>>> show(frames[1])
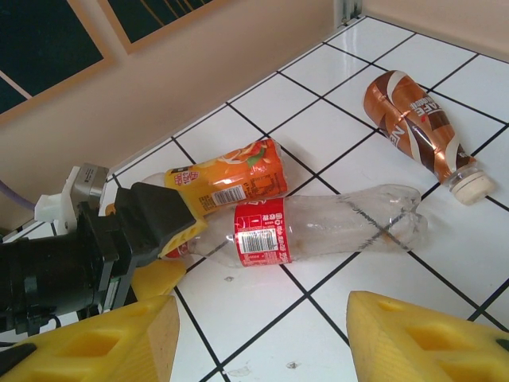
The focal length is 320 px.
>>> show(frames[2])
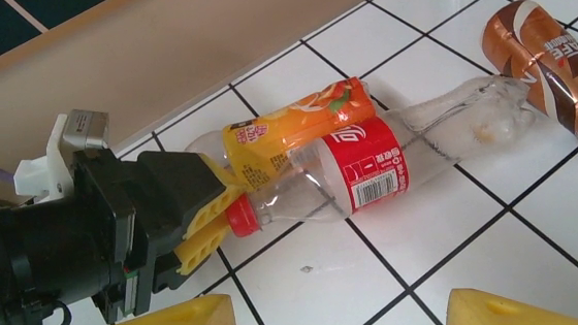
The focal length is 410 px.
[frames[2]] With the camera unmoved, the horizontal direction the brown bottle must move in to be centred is left.
